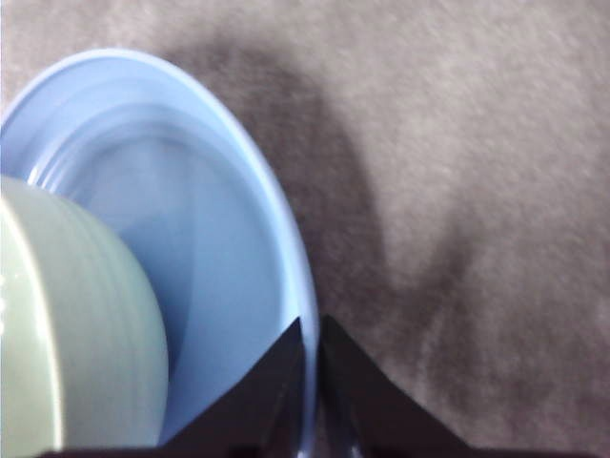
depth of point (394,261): 125 millimeters
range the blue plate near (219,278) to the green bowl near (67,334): 56 millimeters
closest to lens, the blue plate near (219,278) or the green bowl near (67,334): the green bowl
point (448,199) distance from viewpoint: 117 millimeters
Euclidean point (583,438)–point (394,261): 60 millimeters
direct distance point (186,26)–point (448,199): 140 millimeters
